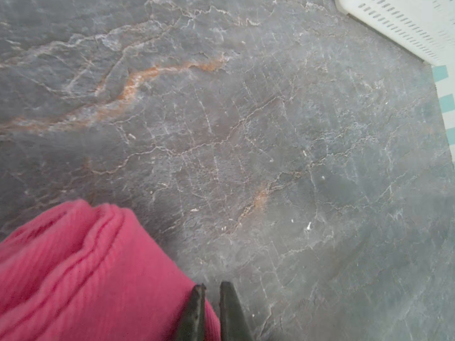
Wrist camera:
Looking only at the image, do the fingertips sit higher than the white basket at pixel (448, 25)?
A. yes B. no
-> B. no
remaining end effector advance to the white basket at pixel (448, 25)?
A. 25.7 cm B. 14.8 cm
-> A. 25.7 cm
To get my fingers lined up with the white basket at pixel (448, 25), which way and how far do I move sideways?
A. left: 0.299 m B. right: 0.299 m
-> B. right: 0.299 m
